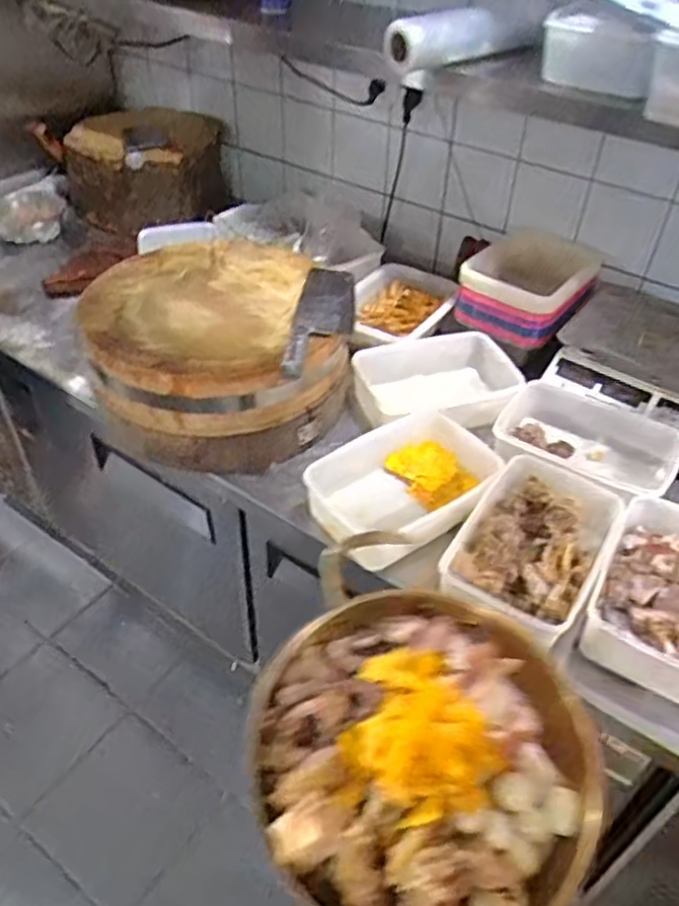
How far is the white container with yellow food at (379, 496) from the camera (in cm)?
100.5
